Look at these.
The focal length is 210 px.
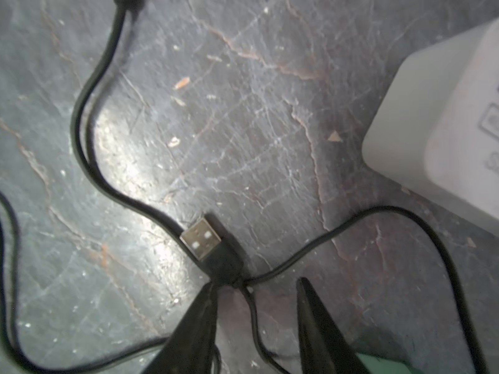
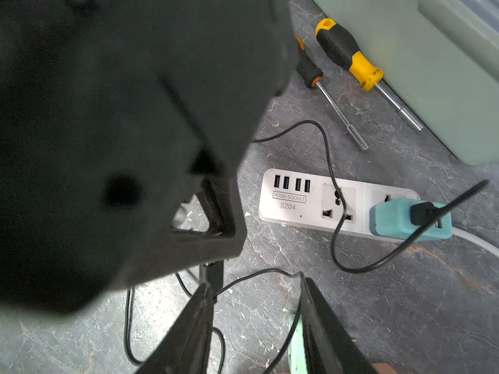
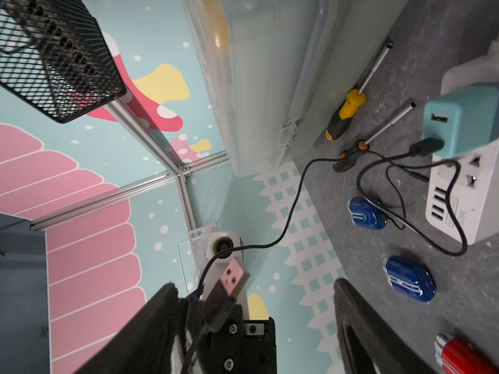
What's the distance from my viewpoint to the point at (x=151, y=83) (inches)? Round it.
18 in
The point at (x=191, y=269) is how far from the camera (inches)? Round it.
29 in
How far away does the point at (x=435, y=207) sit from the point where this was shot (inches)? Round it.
9 in
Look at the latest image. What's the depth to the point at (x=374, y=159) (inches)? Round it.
14 in
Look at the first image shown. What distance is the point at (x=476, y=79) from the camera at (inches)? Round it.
2 in
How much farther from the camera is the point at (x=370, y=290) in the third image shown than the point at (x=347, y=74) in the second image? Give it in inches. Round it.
9 in
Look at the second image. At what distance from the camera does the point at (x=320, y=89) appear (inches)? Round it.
11 in
